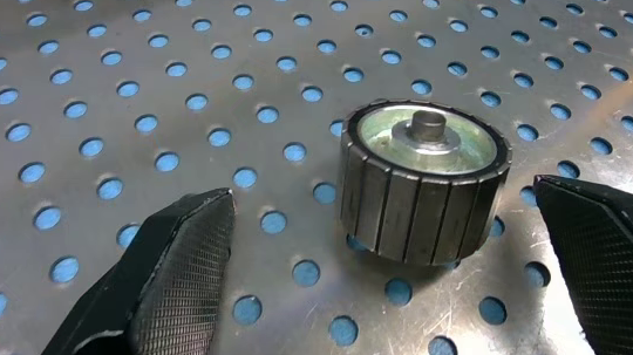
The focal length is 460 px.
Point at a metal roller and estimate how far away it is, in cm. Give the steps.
Pixel: (426, 166)
Edges: (341, 165), (497, 200)
Span in the image = √((497 - 341)² + (200 - 165)²) = 160 px
True span ≈ 3.4 cm
Distance from the camera = focal length · true span / span in the image = 460 · 3.4 / 160 = 9.8 cm
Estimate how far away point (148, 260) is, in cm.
7.0
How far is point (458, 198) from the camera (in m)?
0.092
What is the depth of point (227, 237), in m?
0.106
